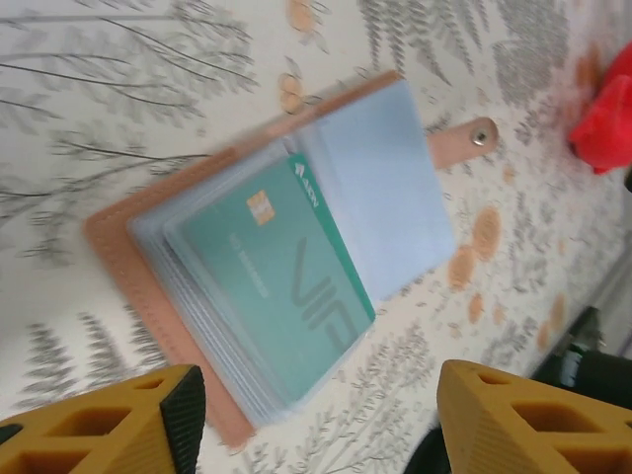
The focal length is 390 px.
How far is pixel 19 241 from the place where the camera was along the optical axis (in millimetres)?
108

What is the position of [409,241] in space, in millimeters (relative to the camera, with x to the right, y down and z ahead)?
(49, 2, 196)

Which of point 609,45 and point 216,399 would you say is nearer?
point 216,399

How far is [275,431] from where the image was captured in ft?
0.554

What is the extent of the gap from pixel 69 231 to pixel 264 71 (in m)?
0.092

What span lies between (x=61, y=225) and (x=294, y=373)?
98 mm

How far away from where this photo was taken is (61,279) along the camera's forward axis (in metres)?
0.115

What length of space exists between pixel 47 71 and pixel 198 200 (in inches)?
2.19

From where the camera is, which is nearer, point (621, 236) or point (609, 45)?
point (609, 45)

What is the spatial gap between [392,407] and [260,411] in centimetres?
9.7

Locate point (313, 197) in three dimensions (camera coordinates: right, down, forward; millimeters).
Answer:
(1, -17, 160)

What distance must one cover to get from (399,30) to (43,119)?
17.3 centimetres

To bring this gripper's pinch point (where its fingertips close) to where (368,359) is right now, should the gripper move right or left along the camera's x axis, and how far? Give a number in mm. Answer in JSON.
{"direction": "right", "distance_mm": 28}

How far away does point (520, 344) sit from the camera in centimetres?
33.4

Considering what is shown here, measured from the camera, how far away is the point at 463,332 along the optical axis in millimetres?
269

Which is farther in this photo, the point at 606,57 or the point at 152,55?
the point at 606,57

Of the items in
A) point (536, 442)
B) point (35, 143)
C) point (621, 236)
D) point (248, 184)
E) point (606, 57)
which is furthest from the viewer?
point (621, 236)

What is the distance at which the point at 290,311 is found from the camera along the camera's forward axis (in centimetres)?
15.1

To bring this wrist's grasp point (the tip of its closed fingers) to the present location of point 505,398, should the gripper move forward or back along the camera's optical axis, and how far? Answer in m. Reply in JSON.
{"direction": "back", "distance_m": 0.023}

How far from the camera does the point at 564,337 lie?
0.405 m

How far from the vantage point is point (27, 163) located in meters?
0.108

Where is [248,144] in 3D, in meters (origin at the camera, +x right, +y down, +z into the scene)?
(-0.025, -0.036, 0.151)

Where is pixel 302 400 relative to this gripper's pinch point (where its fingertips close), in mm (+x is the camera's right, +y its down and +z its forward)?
(-6, 32, 64)

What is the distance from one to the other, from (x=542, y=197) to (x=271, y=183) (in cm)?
29.7

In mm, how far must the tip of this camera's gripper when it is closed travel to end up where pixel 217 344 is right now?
62

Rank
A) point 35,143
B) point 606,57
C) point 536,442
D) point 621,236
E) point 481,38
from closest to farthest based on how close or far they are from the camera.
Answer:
point 536,442 < point 35,143 < point 481,38 < point 606,57 < point 621,236

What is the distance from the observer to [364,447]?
0.209 metres
